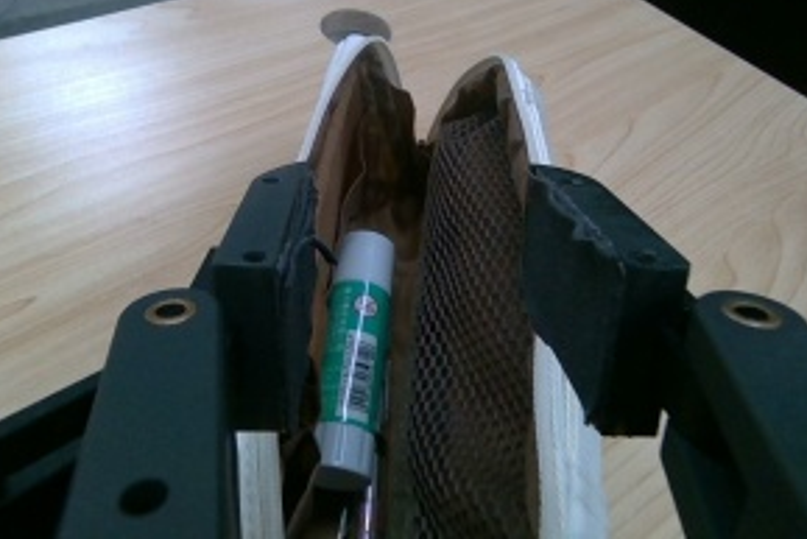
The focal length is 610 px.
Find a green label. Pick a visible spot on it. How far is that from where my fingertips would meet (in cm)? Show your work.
Where the fingertips would meet: pixel (414, 214), depth ≈ 11.2 cm
Green label: pixel (358, 322), depth ≈ 22.2 cm
Forward = object depth - fingertip depth = 22.2 - 11.2 = 11.0 cm
Right of the fingertips ≈ -1.0 cm
Down from the fingertips ≈ 4.1 cm
Distance = √(forward² + right² + down²) = √(11.0² + (-1.0)² + 4.1²) = 11.8 cm
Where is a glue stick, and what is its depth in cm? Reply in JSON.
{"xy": [350, 378], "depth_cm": 20.7}
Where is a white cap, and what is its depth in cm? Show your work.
Location: (344, 442)
Opposite edges: (342, 490), (346, 426)
Size in pixels = √((346 - 342)² + (490 - 426)²) = 64 px
True size ≈ 2.0 cm
Distance = focal length × true size / size in pixels = 610 × 2.0 / 64 = 19.1 cm
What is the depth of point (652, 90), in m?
0.412
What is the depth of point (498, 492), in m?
0.144
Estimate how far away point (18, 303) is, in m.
0.247
